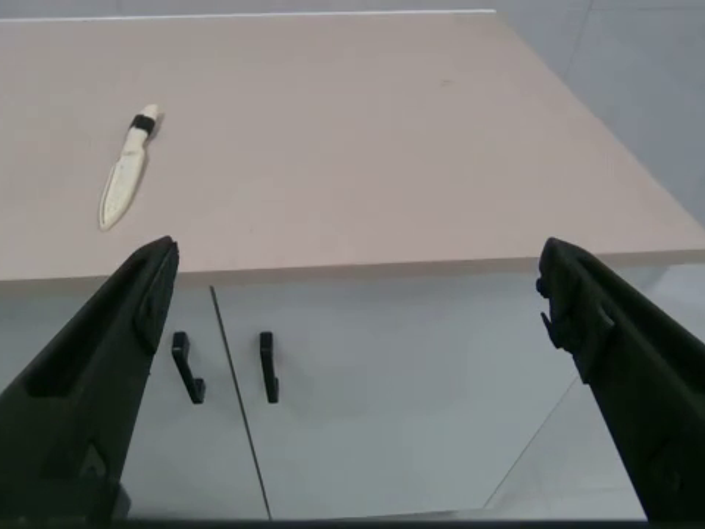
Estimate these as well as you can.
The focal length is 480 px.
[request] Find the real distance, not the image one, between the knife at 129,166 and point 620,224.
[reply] Between the knife at 129,166 and point 620,224, the distance is 45.3 centimeters.
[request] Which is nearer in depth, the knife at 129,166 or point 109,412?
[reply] From the camera's viewpoint, the closer of the knife at 129,166 and point 109,412 is point 109,412.
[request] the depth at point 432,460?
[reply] In camera coordinates, point 432,460 has a depth of 69.9 centimeters.
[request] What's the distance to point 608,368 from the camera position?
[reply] The camera sees point 608,368 at a depth of 9.7 centimeters.
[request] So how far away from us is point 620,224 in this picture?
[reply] In this image, the depth of point 620,224 is roughly 43.3 centimeters.
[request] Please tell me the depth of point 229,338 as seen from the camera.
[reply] The camera is separated from point 229,338 by 45.7 centimeters.
